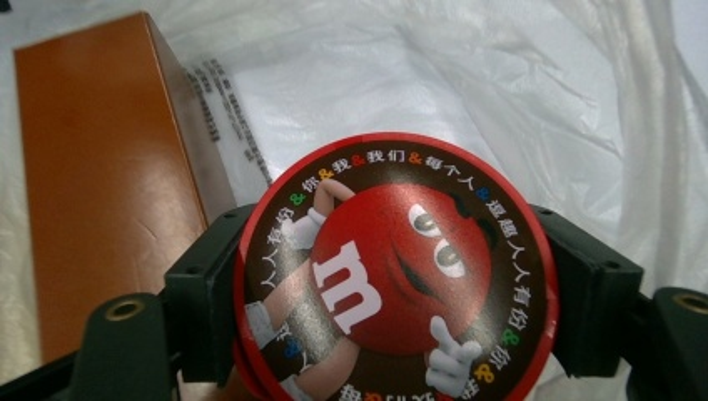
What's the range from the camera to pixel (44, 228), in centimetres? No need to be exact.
10 centimetres
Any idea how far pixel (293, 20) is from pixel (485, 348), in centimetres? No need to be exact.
18 centimetres
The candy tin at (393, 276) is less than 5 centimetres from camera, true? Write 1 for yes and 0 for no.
0
